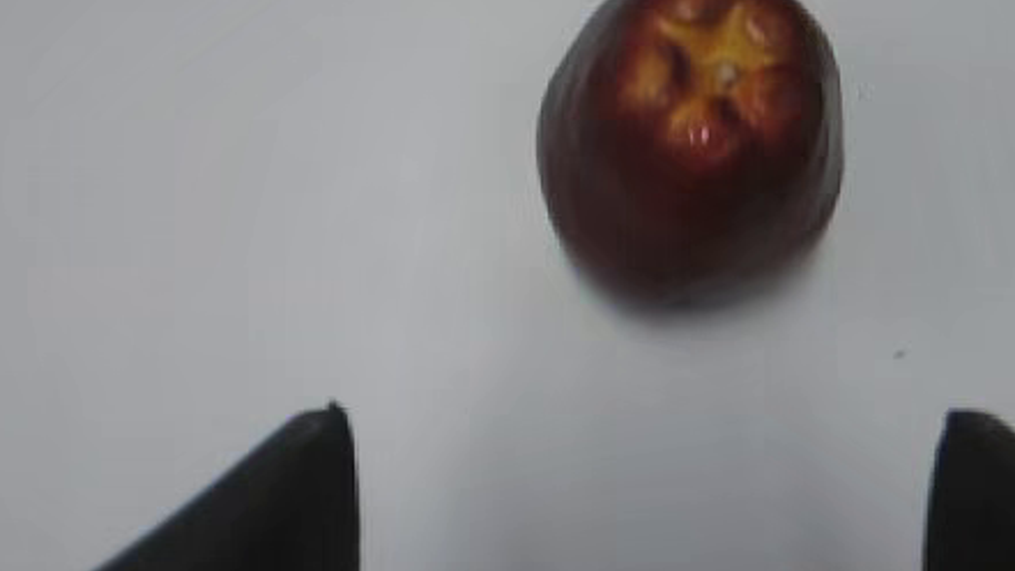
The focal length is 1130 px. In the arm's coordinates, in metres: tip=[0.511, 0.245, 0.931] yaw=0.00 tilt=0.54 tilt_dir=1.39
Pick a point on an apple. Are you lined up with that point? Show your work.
Apple: at (691, 127)
Spot straight below the gripper: (559, 438)
Offset right in the picture ≈ 0.020 m
Offset up in the picture ≈ 0.062 m
Picture right, in the arm's axes = (cos(yaw), sin(yaw)) = (cos(0.00), sin(0.00)) = (1.000, 0.000)
Picture up, in the arm's axes = (-sin(yaw), cos(yaw)) = (0.000, 1.000)
Move = offset right · picture right + offset up · picture up = 0.020 · (1.000, 0.000) + 0.062 · (0.000, 1.000) = (0.020, 0.062) m
Target = tip + move = (0.511, 0.245) + (0.020, 0.062) = (0.531, 0.307) m
Length of the move = √(0.020² + 0.062²) = 0.065 m
Lined up (within 0.02 m)? 0.065 ≥ 0.02, so no
